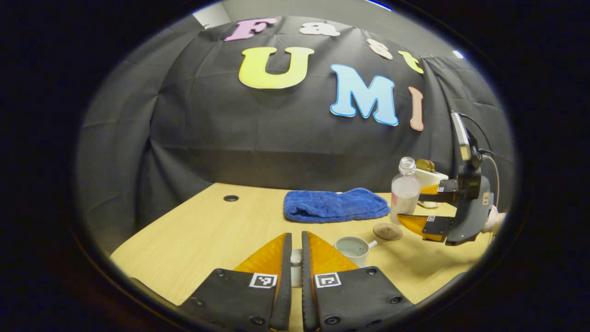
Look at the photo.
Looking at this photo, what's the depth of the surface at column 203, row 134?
Somewhere near 54.5 centimeters.
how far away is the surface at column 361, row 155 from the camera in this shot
About 63.1 centimeters.
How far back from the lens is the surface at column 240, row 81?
Looks like 50.9 centimeters.
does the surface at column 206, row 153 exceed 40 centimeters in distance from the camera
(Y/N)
Y.
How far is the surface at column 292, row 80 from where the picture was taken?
I'd say 52.7 centimeters.
